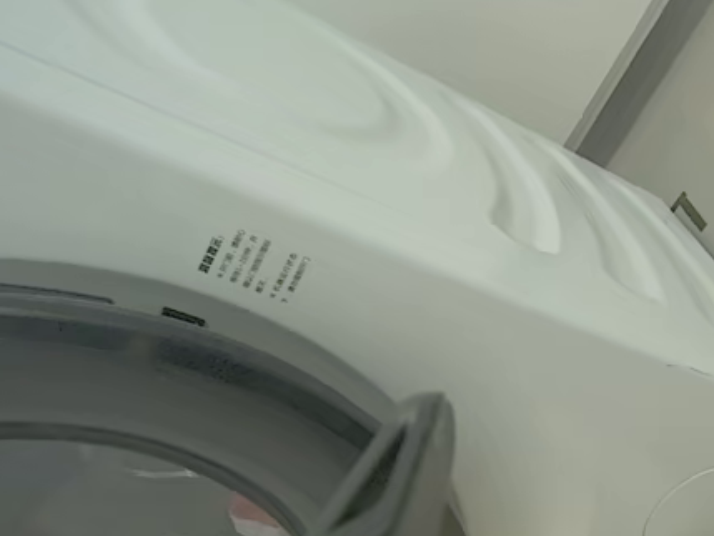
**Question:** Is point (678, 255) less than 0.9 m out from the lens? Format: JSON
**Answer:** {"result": true}

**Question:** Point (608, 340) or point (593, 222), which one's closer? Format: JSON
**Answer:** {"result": "point (608, 340)"}

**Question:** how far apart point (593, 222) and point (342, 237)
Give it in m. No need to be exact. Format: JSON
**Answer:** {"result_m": 0.24}

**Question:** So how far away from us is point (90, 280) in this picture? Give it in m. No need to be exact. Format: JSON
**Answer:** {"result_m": 0.39}

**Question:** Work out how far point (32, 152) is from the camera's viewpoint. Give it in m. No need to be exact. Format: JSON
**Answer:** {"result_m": 0.37}

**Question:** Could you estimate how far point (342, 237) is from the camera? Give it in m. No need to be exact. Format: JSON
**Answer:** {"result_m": 0.38}

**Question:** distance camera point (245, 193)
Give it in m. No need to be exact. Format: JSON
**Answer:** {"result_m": 0.37}

